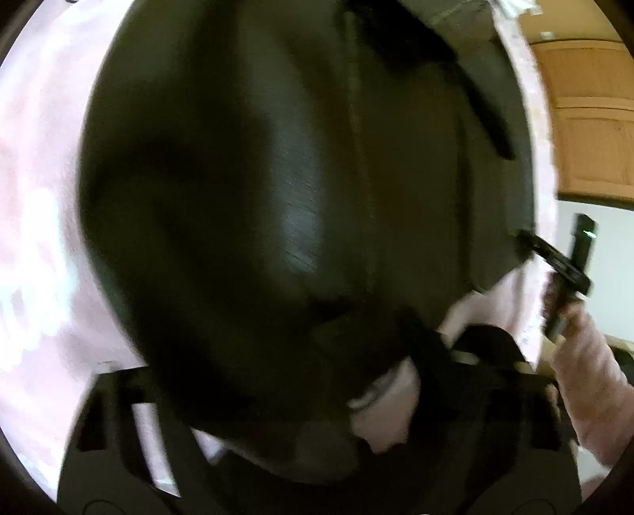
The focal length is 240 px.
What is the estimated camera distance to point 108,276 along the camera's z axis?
0.078 metres
